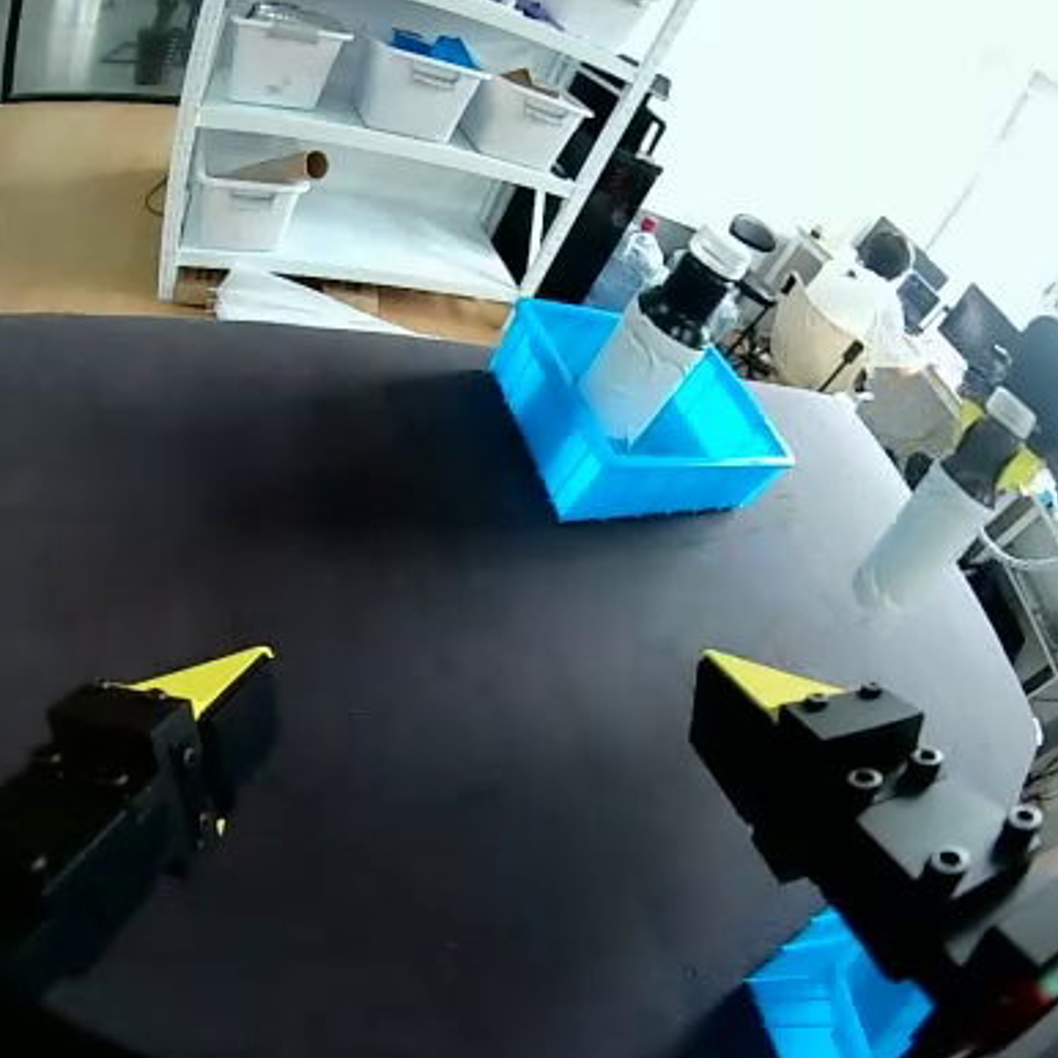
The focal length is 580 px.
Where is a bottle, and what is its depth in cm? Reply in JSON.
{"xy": [656, 346], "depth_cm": 37.6}
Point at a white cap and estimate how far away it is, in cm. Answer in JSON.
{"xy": [711, 245], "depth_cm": 34.3}
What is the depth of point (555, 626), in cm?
33.7
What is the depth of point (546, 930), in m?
0.20
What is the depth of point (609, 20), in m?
1.19
